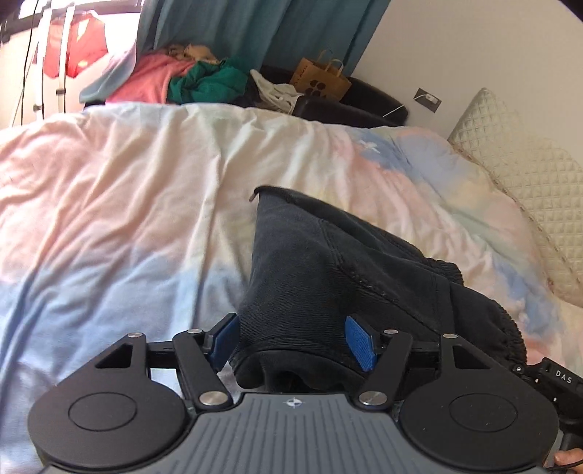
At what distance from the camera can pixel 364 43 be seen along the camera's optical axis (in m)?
1.401

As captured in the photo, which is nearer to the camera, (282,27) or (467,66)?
(467,66)

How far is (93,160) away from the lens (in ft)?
0.869

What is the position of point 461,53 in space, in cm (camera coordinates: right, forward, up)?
(86.5, 91.4, 104.8)

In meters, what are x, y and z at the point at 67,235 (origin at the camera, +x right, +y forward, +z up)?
(-0.221, 0.195, 0.019)

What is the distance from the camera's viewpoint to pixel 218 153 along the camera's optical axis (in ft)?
1.294

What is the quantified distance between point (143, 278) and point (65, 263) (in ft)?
0.267

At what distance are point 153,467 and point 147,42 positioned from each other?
142.2 centimetres

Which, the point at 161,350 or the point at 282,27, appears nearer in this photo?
the point at 161,350

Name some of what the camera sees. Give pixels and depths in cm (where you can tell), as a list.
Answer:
- rumpled pastel tie-dye duvet (120, 190)
- brown paper bag (321, 78): 130.6 cm
- dark charcoal elastic-waisted trousers (328, 276)
- black garment (310, 274)
- cream quilted pillow (517, 171): 79.4 cm

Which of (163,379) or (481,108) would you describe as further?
(481,108)

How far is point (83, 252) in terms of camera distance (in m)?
0.196

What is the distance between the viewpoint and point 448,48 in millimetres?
963

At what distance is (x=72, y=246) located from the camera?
193mm

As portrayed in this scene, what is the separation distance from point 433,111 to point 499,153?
0.468m

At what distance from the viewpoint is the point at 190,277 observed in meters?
0.234

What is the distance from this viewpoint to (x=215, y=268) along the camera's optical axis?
25.5cm

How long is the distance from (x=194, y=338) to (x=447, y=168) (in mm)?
879
